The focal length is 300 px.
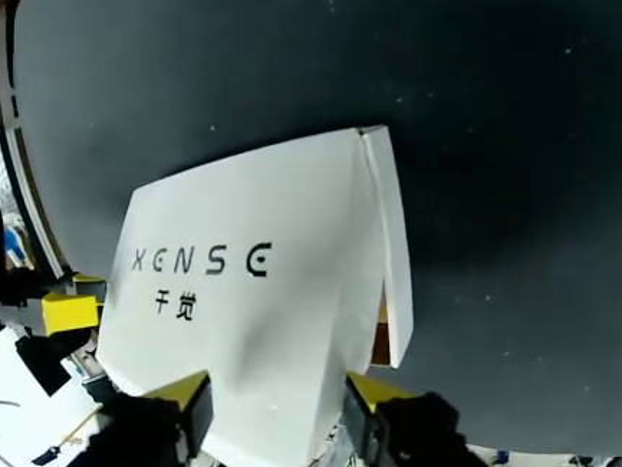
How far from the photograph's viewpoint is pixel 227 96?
18.8 cm

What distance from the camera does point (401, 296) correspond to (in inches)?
6.48

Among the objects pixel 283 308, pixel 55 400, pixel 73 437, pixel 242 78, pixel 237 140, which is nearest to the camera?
pixel 283 308

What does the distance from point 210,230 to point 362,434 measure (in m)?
0.126

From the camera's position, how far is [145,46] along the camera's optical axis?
194 millimetres

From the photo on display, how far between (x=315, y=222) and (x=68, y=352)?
8.830ft

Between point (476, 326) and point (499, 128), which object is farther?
point (476, 326)

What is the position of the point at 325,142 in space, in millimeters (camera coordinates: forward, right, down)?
(139, 7, -43)

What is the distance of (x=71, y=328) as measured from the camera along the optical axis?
149mm

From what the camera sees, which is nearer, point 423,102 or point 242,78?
point 423,102

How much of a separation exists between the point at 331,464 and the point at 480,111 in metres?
1.050

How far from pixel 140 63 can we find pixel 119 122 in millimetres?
73

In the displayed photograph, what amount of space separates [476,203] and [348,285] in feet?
0.302

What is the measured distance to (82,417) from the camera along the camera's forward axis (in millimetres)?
2029

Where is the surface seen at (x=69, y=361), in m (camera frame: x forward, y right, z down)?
(2.114, -2.419, 1.265)

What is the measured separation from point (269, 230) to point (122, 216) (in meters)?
0.275

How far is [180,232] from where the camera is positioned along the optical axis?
0.174 meters

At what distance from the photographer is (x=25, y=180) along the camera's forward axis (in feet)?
2.572

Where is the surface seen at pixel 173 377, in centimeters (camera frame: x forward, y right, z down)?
(13.7, -7.3, 7.7)

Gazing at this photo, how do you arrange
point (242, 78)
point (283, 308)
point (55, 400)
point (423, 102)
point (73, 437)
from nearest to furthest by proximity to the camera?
point (283, 308) < point (423, 102) < point (242, 78) < point (73, 437) < point (55, 400)

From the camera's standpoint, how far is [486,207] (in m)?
0.148

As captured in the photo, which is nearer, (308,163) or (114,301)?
(308,163)

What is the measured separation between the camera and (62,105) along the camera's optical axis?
0.288 metres
